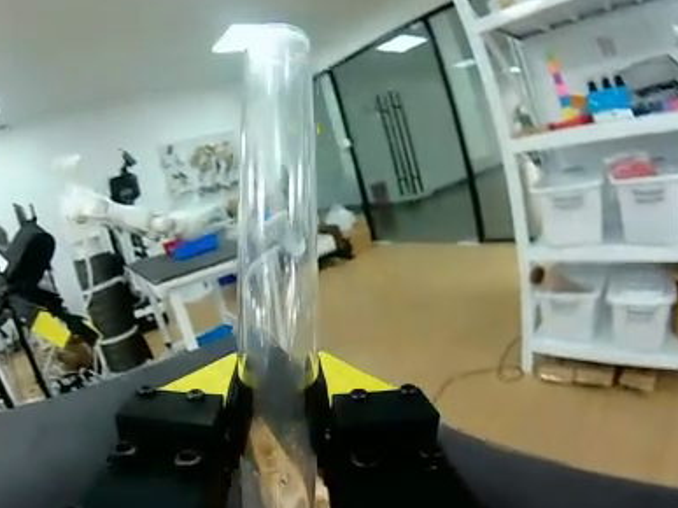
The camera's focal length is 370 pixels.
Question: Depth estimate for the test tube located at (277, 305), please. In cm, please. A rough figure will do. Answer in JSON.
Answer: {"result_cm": 10}

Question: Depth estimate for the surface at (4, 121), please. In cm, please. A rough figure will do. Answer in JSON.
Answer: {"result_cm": 290}

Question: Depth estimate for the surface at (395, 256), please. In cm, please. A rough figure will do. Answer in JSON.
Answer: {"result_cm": 367}

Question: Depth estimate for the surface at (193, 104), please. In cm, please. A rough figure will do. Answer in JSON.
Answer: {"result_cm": 439}

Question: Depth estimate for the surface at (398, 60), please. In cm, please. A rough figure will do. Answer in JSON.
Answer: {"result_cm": 331}

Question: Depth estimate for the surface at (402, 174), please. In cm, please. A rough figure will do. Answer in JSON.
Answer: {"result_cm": 381}

